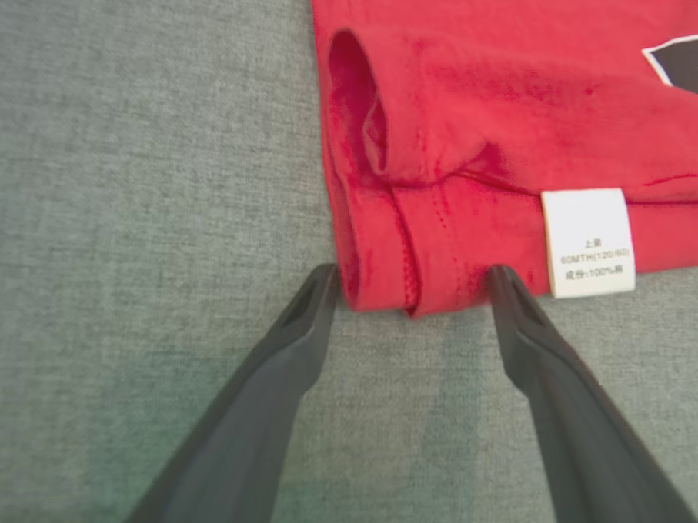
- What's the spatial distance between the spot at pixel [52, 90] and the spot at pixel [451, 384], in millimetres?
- about 123 millimetres
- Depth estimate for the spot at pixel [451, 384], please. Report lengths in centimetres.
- about 10.1 centimetres
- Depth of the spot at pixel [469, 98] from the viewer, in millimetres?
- about 110 millimetres
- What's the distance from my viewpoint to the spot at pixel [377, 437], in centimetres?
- about 9.6 centimetres
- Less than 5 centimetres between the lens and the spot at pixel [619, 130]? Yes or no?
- no
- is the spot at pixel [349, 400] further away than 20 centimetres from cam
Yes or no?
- no
